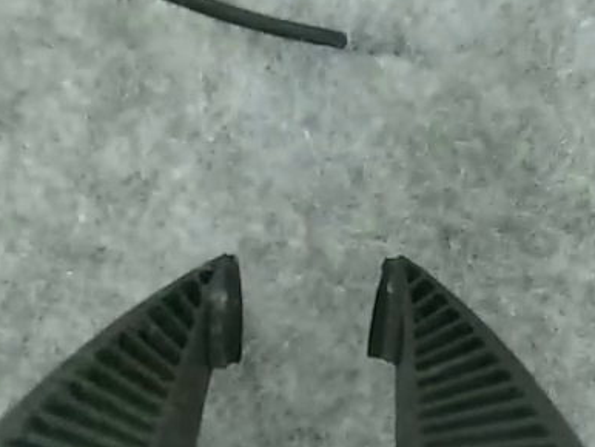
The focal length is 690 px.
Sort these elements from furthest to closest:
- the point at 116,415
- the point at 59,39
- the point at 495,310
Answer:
1. the point at 495,310
2. the point at 59,39
3. the point at 116,415

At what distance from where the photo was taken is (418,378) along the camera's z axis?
99 millimetres

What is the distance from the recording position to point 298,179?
133 mm

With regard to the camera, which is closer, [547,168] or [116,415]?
[116,415]

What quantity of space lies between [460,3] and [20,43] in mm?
84

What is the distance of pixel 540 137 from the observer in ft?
0.475

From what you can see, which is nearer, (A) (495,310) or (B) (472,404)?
(B) (472,404)

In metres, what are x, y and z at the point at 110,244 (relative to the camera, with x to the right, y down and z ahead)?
(-0.033, 0.004, 0.125)

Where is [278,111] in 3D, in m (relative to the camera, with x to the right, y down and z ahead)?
(-0.004, -0.021, 0.130)

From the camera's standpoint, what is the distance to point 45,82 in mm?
120

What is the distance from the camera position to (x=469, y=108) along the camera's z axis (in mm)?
140

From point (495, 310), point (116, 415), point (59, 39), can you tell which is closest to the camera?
point (116, 415)

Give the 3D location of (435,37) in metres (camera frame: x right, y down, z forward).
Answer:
(0.028, -0.037, 0.137)

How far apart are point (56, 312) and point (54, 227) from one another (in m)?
0.015

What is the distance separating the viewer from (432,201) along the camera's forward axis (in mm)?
140

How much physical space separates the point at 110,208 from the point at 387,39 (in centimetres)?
6.2

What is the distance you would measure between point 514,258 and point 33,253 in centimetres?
9.4

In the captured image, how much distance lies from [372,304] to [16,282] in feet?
0.214

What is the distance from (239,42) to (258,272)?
1.70 inches

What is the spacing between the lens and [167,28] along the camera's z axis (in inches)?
4.89

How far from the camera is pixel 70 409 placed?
0.303 ft

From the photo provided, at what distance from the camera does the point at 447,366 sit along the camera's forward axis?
0.336 ft

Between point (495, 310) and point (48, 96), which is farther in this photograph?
point (495, 310)
